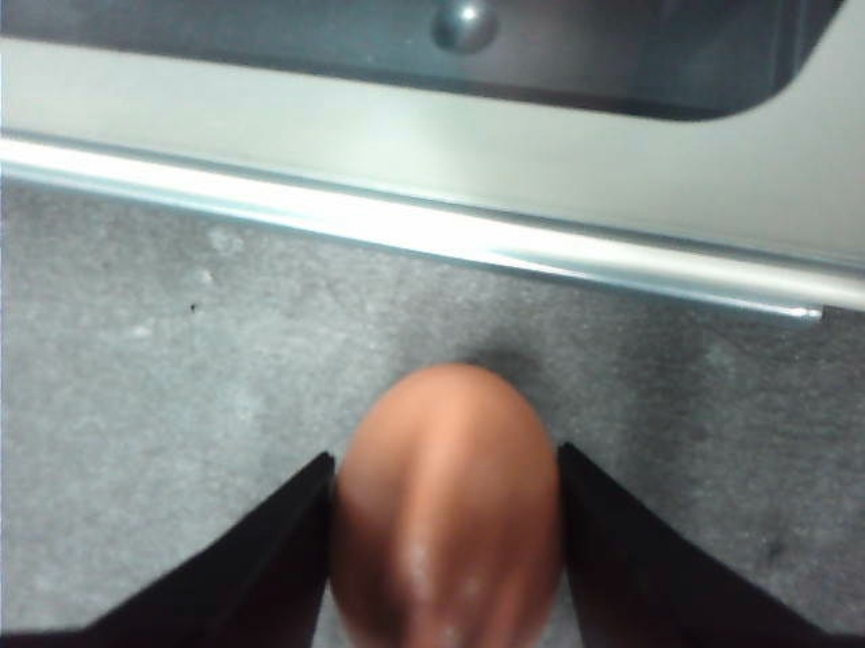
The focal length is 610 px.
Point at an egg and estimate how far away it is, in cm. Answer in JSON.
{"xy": [446, 529], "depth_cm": 8.8}
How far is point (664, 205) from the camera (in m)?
0.098
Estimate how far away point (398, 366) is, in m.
0.146
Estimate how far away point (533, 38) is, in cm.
14.4
